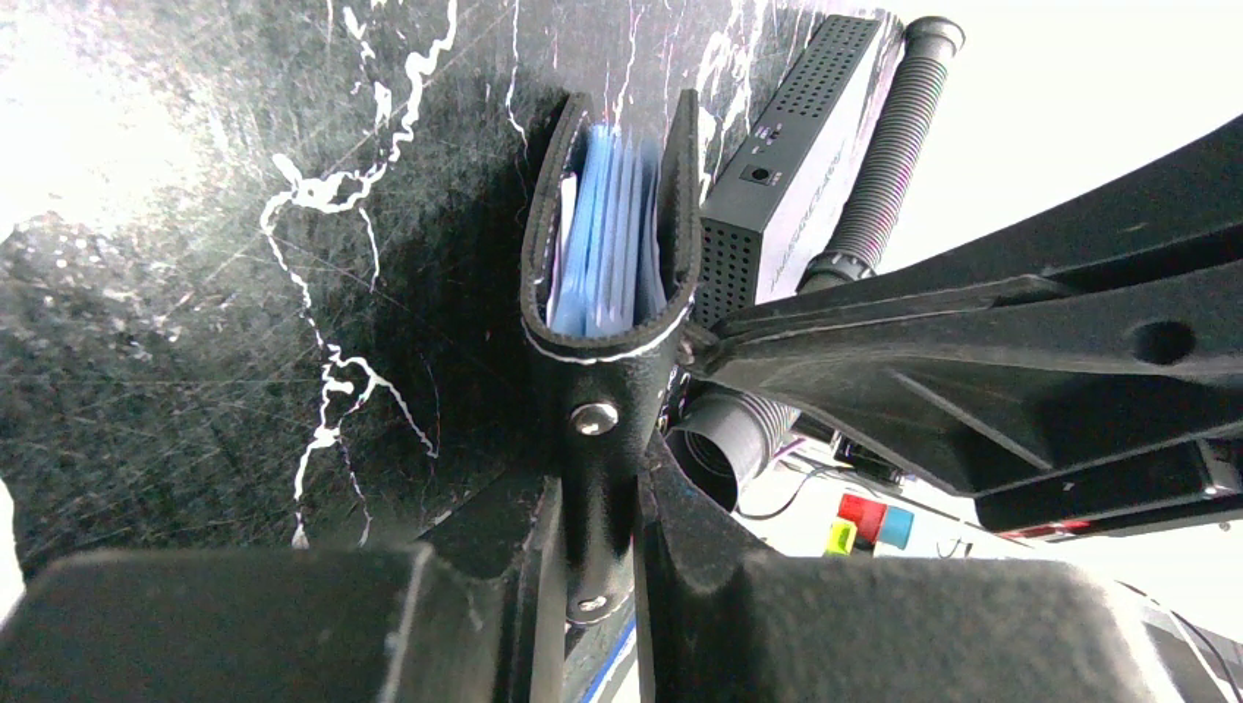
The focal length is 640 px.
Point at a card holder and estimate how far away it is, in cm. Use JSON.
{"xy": [601, 377], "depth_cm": 8.6}
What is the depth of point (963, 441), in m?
0.158
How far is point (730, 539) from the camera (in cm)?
7.9
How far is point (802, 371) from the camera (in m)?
0.140
